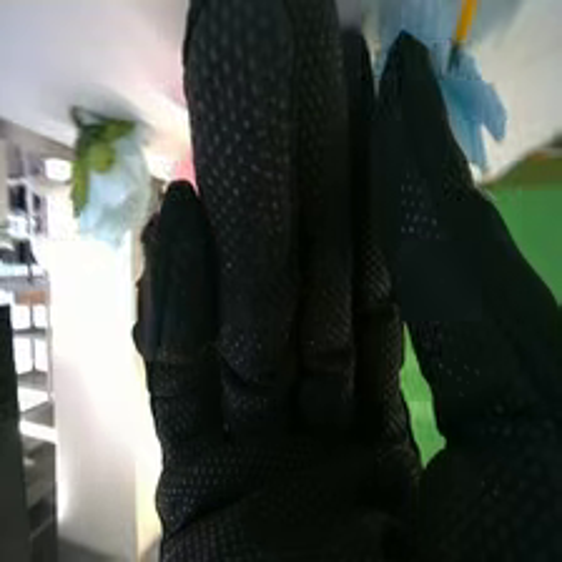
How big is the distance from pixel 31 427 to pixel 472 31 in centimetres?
499.3

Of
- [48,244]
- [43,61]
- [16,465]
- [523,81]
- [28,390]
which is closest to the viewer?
[43,61]

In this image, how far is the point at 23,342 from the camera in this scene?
152.84 inches

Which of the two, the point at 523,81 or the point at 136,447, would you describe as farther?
the point at 136,447

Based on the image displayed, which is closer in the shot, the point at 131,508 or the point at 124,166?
the point at 124,166

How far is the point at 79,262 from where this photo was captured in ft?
9.19

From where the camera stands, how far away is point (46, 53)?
0.354ft

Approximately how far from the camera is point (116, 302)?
9.020ft

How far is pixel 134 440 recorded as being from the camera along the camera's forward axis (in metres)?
2.72

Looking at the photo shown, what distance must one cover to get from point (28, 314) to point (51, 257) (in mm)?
1926

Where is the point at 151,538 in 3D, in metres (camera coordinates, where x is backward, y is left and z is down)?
(-2.923, 1.372, 1.515)

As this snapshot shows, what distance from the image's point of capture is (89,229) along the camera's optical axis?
0.470 ft

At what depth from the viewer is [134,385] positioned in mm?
2734

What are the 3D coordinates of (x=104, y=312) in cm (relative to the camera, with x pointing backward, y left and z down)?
(-277.4, 177.0, 18.4)

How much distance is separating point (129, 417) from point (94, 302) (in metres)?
0.74

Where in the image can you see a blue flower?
(472, 104)

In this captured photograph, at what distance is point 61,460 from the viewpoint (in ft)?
9.49

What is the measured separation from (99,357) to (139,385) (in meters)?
0.43
